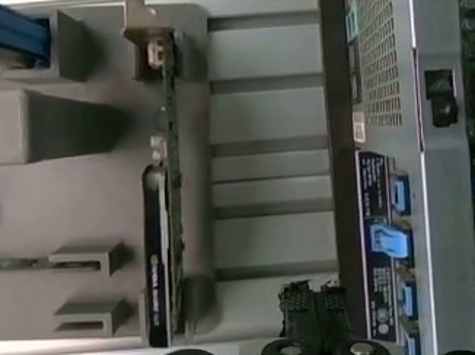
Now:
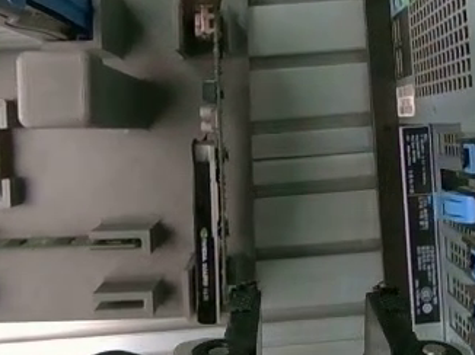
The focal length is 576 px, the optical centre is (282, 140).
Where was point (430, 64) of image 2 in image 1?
[375, 95]
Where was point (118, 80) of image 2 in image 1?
[72, 110]
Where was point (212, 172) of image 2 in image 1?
[161, 200]
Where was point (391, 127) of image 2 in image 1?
[347, 150]
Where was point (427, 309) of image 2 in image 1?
[383, 329]
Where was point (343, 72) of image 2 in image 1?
[302, 95]
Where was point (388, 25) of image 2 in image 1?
[344, 50]
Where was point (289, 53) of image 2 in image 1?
[248, 77]
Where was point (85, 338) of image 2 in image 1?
out of view
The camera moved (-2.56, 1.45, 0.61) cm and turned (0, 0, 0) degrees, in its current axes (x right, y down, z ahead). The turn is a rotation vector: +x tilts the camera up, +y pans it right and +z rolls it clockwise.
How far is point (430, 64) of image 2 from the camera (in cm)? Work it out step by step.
Match in image 1: (375, 95)
Lens distortion: small
Corrected for the turn = (375, 95) rotated by (0, 0, 0) degrees = (375, 95)
Shift in x = 375 - 430 = -55 px
Pixels from centre = 375 - 282 = 93 px
Depth = (focal length × move right - pixels from centre × move ahead) / shift = (576 × (-2.56) - 93 × 0.61) / (-55) = (-1474.56 - 56.73) / (-55) = -1531.29 / (-55) = 27.8 cm
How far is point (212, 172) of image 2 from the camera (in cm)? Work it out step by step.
Match in image 1: (161, 200)
Lens distortion: small
Corrected for the turn = (161, 200) rotated by (0, 0, 0) degrees = (161, 200)
Shift in x = 161 - 212 = -51 px
Pixels from centre = 161 - 282 = -121 px
Depth = (focal length × move right - pixels from centre × move ahead) / shift = (576 × (-2.56) - (-121) × 0.61) / (-51) = (-1474.56 - (-73.81)) / (-51) = -1400.75 / (-51) = 27.5 cm
